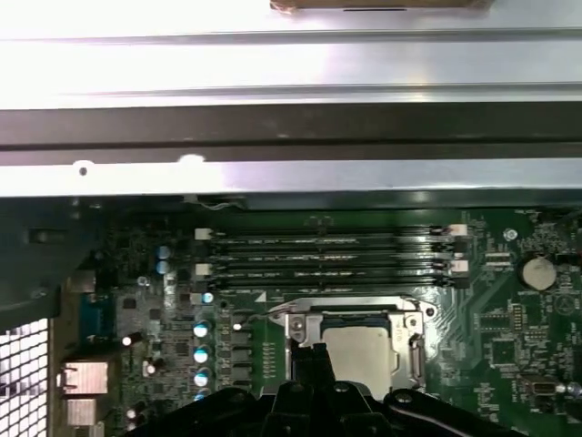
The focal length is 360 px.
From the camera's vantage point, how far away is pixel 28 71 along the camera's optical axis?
25.3 cm

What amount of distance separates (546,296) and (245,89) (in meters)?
0.24

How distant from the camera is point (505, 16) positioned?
25.7cm

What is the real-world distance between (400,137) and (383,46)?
0.22 metres

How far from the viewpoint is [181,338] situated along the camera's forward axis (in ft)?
0.72

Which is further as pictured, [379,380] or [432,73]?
[432,73]

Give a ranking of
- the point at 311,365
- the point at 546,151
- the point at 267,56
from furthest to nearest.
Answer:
the point at 267,56
the point at 311,365
the point at 546,151

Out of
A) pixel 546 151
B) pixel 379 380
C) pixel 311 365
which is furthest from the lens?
pixel 379 380

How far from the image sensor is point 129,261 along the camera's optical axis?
0.22 m

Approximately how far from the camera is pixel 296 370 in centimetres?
13.6

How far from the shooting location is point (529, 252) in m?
0.22

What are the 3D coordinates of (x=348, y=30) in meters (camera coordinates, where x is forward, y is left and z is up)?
(0.255, -0.042, 0.136)

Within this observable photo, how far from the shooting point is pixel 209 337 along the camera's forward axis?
21.9cm

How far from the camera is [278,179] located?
7.5 cm

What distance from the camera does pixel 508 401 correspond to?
21.8 centimetres

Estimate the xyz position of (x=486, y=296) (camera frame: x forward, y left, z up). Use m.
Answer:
(0.221, -0.122, -0.046)

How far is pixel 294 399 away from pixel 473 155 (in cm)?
8.1

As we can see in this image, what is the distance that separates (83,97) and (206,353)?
197mm

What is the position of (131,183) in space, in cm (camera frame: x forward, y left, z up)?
(7.6, 3.3, 0.8)

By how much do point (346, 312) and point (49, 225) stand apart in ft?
0.52

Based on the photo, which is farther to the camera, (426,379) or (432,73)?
(432,73)

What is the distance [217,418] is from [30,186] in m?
0.07

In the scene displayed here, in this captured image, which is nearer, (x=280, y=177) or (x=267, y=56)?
(x=280, y=177)
